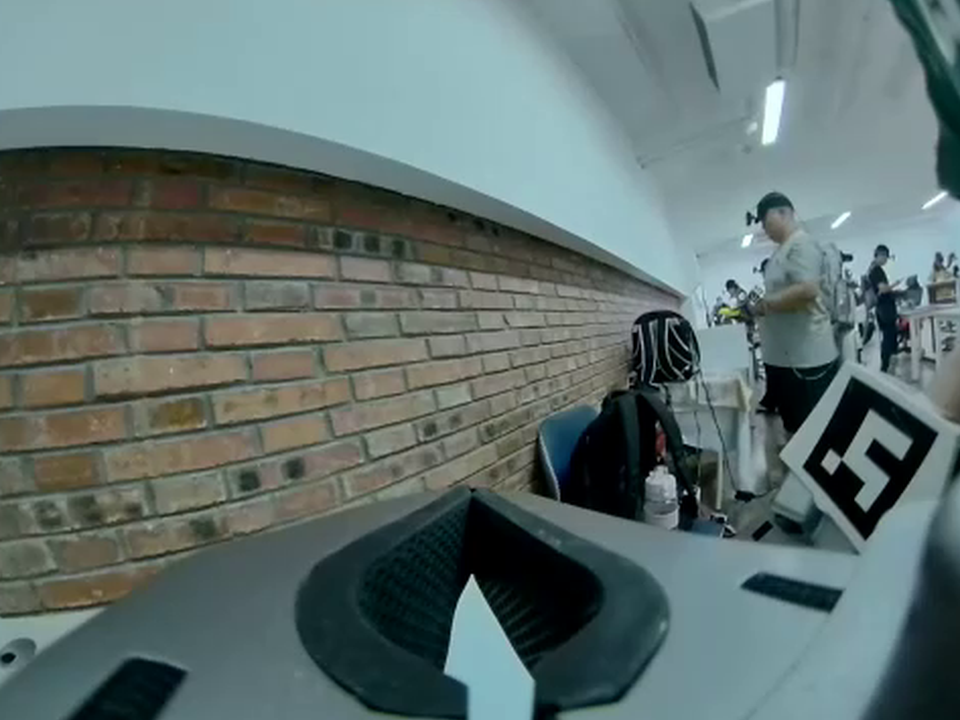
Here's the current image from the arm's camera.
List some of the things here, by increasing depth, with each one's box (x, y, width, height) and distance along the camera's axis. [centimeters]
white plastic bottle: [643, 464, 35, 65]; 58.7 cm
black backpack: [562, 387, 134, 132]; 72.8 cm
blue chair: [536, 406, 63, 95]; 92.2 cm
white table: [668, 371, 91, 140]; 127.5 cm
black backpack: [631, 310, 69, 77]; 138.8 cm

